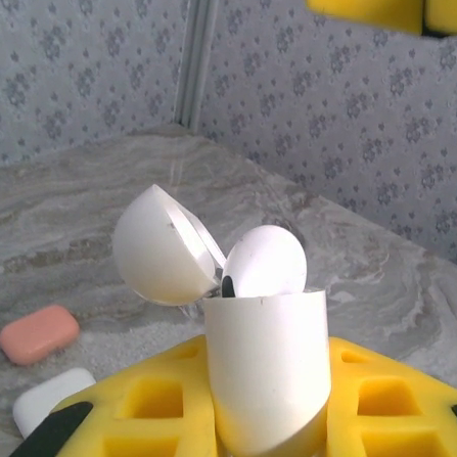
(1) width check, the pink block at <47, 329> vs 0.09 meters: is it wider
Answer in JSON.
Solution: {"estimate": false}
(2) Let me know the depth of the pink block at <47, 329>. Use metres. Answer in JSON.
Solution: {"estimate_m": 0.356}
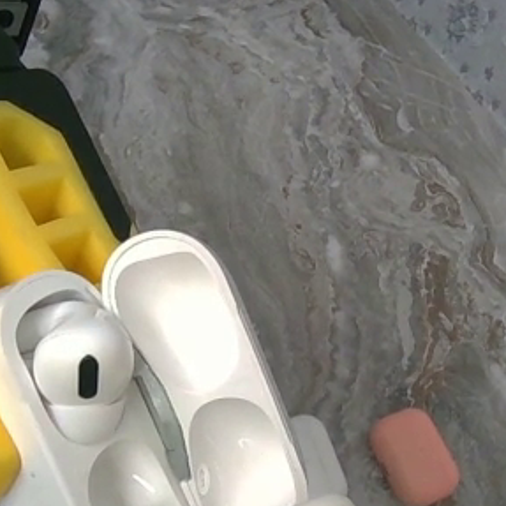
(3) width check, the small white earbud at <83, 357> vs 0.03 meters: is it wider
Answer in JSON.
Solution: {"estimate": false}
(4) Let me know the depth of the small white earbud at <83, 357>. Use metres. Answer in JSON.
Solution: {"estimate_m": 0.097}
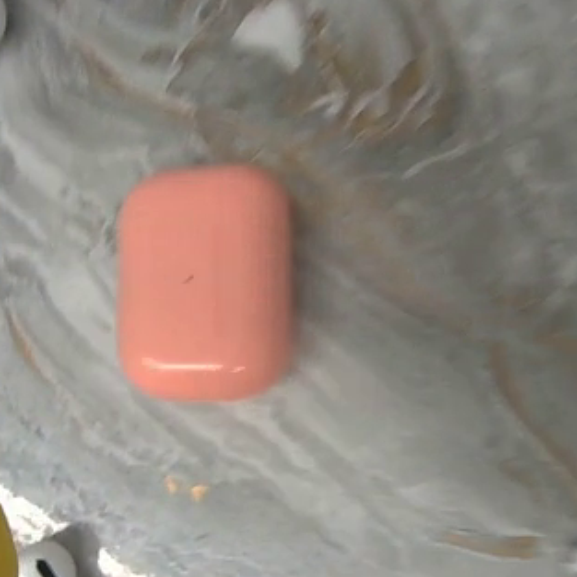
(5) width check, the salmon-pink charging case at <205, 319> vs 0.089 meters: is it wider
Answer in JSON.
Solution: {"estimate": false}
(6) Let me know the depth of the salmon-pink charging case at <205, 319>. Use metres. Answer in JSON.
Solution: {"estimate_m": 0.170}
